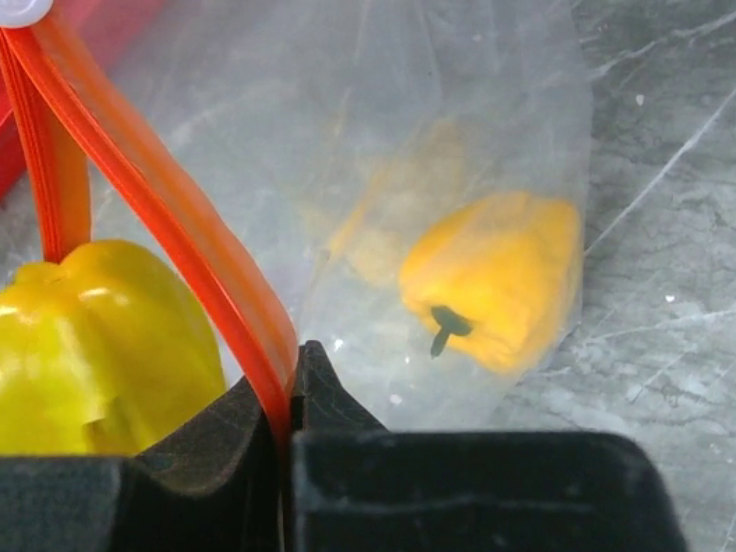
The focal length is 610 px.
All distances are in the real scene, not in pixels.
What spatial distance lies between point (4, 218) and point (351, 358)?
12.49 inches

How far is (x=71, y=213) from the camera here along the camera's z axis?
0.119 meters

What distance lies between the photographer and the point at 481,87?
0.351 m

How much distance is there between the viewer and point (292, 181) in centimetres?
39.6

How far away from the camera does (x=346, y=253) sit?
0.393 metres

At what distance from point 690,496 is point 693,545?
3.0 centimetres

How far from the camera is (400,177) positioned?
37.4 centimetres

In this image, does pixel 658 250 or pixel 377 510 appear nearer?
pixel 377 510

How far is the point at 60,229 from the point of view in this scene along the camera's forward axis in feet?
0.393

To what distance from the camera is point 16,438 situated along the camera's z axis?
0.378ft

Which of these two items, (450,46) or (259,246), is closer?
(450,46)

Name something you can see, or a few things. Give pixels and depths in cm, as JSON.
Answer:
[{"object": "zip-top bag", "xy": [386, 112], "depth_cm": 36.9}]

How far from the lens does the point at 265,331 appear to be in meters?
0.102

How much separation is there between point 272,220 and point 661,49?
0.800 feet

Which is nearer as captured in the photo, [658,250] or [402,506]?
[402,506]

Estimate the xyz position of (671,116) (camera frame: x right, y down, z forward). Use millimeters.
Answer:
(157, -83, 326)

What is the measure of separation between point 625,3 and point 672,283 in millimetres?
150

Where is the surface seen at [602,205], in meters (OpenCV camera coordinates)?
(0.128, -0.039, 0.343)
